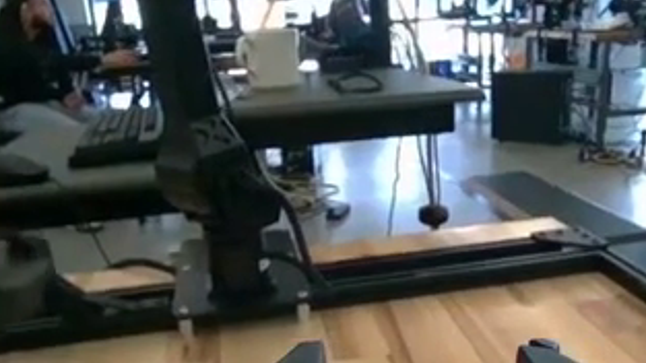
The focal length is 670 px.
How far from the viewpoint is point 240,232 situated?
61.0 centimetres

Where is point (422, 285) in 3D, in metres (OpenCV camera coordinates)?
(0.096, 0.102, 0.639)

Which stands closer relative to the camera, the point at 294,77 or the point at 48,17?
the point at 294,77

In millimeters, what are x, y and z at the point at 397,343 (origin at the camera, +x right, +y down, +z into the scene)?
(62, 136, 549)

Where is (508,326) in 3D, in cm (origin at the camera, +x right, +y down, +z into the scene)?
(16.1, 12.6, 56.2)

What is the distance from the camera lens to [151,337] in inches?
23.38

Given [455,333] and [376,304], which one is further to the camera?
[376,304]

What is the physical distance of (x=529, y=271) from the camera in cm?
65.5

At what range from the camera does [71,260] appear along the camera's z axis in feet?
2.85

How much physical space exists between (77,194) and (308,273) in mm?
422

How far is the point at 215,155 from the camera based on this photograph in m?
0.57

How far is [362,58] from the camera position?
50.78 inches

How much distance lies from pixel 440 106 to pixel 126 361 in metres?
0.63

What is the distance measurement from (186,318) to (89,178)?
0.43 meters

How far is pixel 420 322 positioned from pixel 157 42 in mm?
320

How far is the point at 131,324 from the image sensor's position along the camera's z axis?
0.60 meters

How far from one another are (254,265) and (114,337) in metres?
0.14

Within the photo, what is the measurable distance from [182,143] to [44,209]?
16.87 inches

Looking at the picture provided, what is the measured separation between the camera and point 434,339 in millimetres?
552

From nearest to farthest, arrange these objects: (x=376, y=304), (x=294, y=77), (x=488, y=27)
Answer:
(x=376, y=304) < (x=294, y=77) < (x=488, y=27)

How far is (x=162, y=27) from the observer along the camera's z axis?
0.55 metres

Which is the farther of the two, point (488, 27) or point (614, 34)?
point (488, 27)

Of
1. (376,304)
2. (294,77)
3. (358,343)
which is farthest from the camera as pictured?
(294,77)
